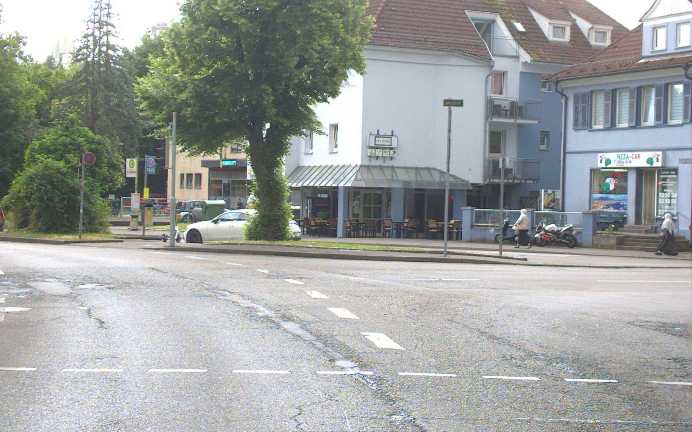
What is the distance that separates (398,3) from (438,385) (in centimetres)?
5070

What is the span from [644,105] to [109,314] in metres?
38.5

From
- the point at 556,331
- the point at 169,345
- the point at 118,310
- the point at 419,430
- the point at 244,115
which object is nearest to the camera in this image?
the point at 419,430

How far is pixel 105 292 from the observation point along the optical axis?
741 inches

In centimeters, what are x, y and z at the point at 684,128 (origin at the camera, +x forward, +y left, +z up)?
(4855, -1338, 324)

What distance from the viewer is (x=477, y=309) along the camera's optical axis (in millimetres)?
17517

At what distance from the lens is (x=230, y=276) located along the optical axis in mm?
23116

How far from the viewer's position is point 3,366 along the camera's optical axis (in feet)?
34.9

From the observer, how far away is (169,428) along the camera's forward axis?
7.92 metres

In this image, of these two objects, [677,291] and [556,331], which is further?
[677,291]

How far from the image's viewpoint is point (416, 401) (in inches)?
363

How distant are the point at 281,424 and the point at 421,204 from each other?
57745mm

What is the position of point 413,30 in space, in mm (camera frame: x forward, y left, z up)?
(58047, -3273, 8472)

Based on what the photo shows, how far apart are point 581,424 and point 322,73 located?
3090 centimetres

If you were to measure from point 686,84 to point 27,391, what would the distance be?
141 feet

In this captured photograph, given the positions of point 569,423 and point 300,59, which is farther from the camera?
point 300,59

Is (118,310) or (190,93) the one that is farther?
(190,93)

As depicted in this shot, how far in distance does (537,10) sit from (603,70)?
1147 cm

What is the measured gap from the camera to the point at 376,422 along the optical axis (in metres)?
8.39

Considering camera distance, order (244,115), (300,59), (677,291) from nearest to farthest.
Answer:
(677,291) → (244,115) → (300,59)

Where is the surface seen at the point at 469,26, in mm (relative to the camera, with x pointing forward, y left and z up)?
(60088, -6138, 8955)

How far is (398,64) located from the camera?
187ft

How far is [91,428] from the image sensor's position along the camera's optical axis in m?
7.97
